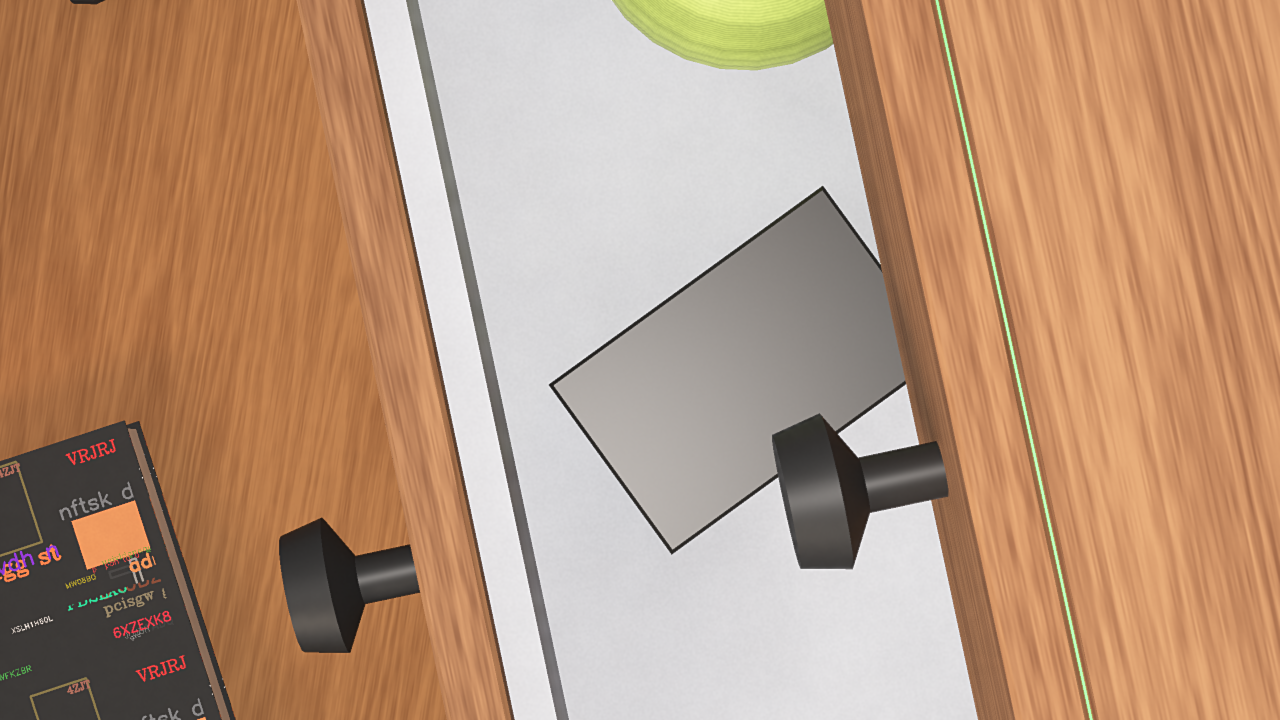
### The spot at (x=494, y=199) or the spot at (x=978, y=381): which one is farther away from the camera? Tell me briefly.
The spot at (x=494, y=199) sits farther back.

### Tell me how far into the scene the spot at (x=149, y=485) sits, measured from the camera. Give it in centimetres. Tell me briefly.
The camera is 88.7 cm from the spot at (x=149, y=485).

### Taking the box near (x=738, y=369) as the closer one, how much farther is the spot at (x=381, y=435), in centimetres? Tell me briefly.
It's 28.2 cm farther away.

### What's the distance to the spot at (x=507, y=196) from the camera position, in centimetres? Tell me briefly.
It's about 64.7 cm away.

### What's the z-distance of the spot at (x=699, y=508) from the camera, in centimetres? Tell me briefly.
Maybe 61.4 cm.

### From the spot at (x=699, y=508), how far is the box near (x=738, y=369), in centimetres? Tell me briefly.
About 2.9 cm apart.

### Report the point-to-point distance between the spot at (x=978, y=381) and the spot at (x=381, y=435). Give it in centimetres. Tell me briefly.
Just about 42.1 cm.

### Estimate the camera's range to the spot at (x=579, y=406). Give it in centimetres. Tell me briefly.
It's 61.4 cm away.

